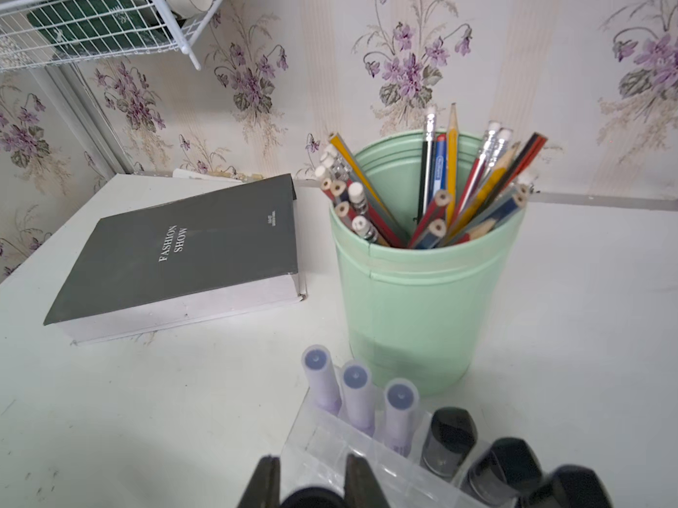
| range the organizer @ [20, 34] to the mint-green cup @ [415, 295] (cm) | 38.2 |
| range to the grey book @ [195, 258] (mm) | 349 |
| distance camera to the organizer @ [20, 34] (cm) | 27.9 |
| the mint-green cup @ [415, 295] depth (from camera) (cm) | 16.7 |
